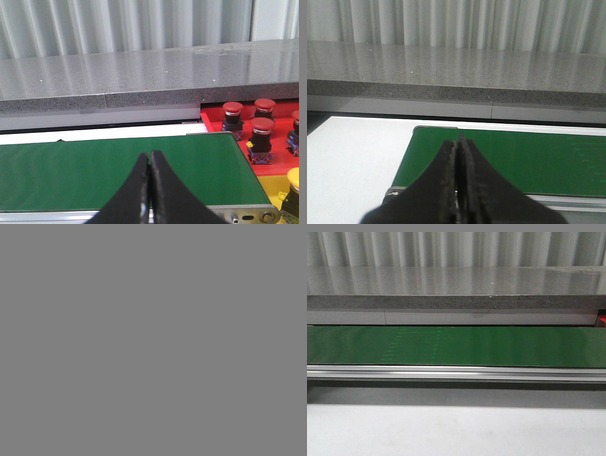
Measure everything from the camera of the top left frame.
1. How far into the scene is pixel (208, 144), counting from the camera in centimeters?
35.6
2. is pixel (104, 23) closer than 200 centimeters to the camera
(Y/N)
Y
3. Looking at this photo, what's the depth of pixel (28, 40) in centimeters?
100.0
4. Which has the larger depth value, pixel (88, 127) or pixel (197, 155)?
pixel (88, 127)
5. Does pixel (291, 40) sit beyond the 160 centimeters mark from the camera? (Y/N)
N
